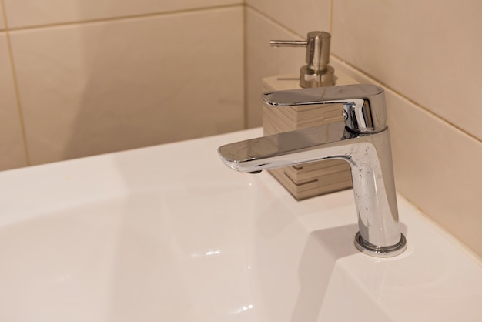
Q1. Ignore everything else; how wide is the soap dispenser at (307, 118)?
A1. 7.8 centimetres

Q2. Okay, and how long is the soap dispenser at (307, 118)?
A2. 16.1 centimetres

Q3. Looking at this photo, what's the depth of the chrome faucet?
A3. 81.7 centimetres

